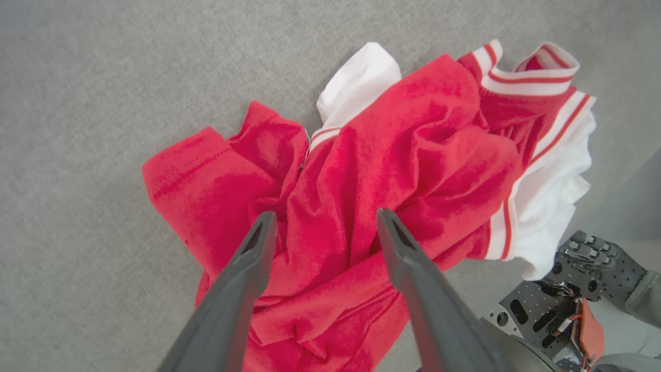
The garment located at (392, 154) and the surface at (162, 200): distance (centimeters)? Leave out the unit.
13.4
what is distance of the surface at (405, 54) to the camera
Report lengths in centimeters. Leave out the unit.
18.4
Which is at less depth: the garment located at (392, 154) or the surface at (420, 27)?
garment located at (392, 154)
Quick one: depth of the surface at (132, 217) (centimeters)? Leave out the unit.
17.4
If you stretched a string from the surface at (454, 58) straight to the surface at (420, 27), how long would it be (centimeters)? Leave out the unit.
3.5
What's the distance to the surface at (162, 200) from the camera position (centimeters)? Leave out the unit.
14.6
